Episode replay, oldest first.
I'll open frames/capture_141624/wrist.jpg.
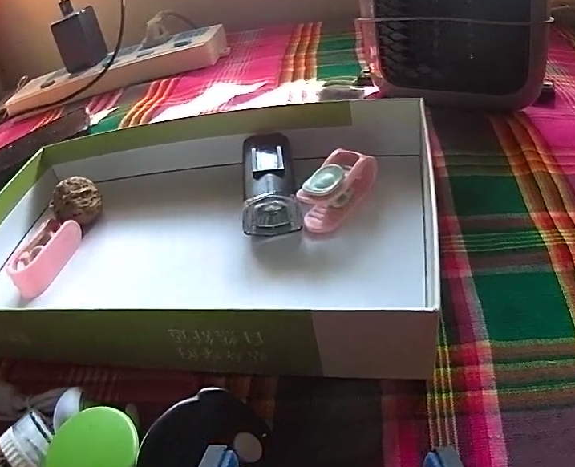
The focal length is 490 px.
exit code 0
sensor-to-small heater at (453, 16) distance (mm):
263
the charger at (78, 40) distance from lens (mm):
471
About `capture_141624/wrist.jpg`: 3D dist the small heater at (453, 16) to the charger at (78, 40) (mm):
387
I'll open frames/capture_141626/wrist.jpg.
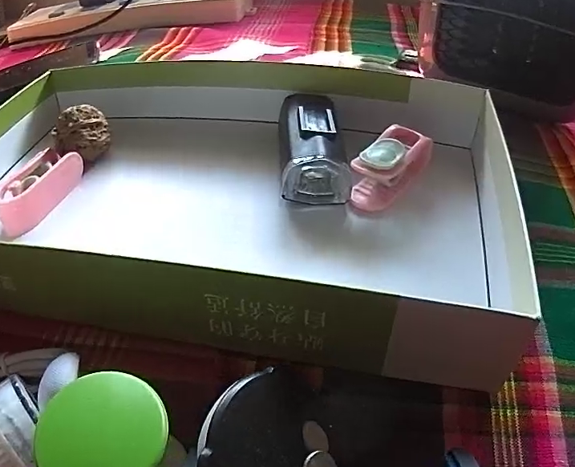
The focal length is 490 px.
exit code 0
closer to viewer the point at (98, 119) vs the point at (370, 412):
point at (370, 412)
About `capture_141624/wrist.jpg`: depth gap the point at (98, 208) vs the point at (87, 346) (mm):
94
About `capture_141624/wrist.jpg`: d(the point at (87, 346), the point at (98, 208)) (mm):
114
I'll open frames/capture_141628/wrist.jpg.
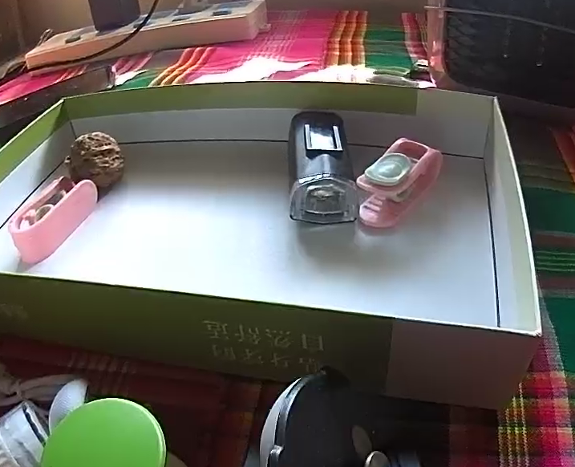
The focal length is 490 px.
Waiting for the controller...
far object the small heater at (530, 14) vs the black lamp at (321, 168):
small heater
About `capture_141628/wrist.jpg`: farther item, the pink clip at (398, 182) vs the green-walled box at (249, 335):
pink clip
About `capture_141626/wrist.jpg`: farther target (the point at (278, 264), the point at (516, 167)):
point at (516, 167)
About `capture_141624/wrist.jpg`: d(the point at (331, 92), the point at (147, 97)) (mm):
182
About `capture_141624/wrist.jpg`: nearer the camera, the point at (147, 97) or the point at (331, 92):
point at (331, 92)
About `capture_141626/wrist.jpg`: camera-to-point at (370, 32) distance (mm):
406
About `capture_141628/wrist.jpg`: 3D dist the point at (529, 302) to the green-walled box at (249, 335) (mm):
77
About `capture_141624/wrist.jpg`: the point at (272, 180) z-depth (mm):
226
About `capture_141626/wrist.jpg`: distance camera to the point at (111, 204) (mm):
207
